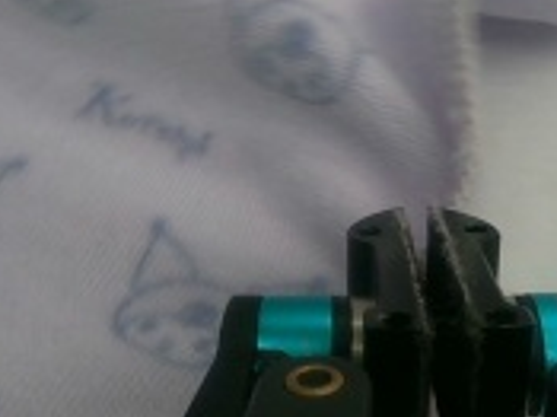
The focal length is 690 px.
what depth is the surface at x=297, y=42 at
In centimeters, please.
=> Approximately 14.9cm.
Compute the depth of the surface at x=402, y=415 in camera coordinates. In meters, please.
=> Approximately 0.079m.
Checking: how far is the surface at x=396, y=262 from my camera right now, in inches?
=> Approximately 3.7in.
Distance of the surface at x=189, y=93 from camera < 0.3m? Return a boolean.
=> True
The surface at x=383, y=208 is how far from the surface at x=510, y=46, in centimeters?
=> Approximately 5.6cm.
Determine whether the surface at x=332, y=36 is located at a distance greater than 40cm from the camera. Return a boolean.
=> False
